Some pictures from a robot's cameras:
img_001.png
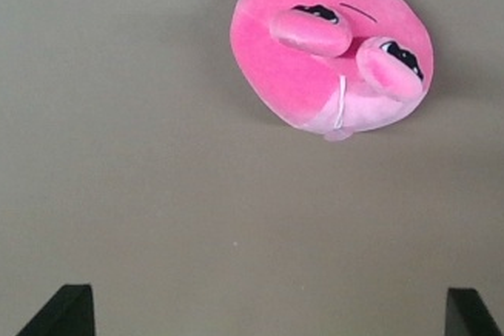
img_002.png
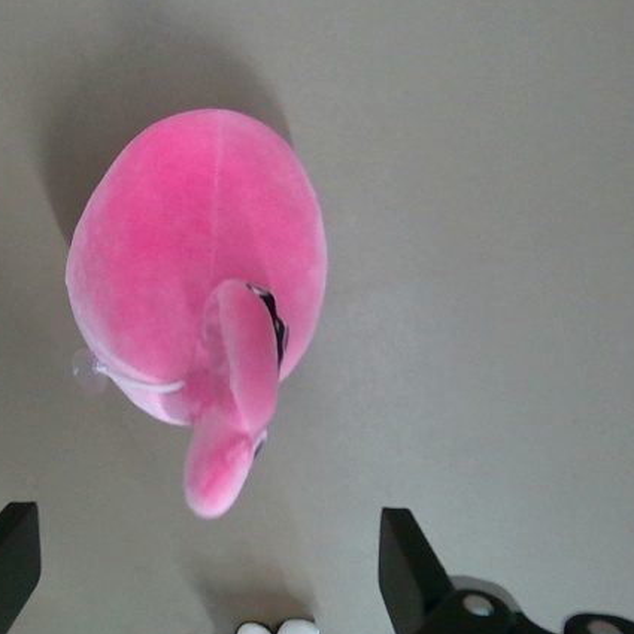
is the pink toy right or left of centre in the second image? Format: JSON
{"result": "left"}
